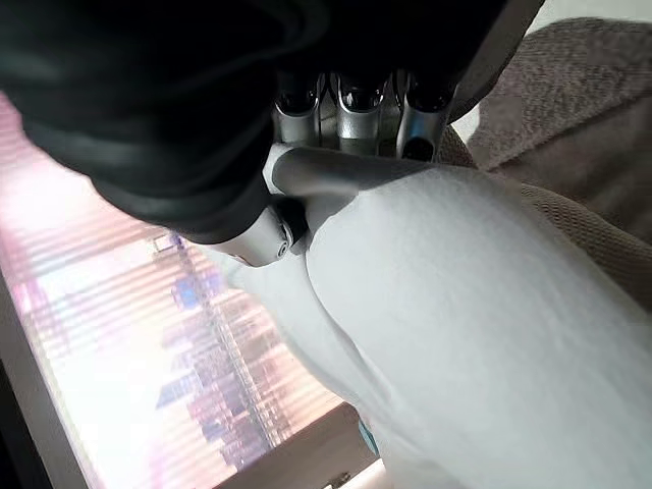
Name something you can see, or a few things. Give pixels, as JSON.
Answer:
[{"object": "white cloth", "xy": [470, 307]}]

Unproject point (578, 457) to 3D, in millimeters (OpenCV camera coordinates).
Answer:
(59, 43, 70)

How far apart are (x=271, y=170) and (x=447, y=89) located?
63 millimetres

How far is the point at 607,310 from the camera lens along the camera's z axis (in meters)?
0.07

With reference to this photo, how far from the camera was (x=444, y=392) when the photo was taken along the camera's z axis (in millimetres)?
88

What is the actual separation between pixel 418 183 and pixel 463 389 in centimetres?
5.7

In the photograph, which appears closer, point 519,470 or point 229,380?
point 519,470

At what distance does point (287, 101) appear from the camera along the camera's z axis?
0.393 feet

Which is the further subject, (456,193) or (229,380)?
(229,380)

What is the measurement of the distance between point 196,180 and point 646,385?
4.00 inches

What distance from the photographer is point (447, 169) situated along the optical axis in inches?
3.75

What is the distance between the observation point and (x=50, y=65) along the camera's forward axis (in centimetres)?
4.1

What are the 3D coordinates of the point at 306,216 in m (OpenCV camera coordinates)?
(-0.002, -0.015, 0.109)

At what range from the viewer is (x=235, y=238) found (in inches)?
3.55

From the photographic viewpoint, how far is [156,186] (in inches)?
2.40

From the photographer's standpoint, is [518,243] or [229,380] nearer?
[518,243]

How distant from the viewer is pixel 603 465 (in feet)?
0.22

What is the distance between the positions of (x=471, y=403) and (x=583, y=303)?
0.04 metres
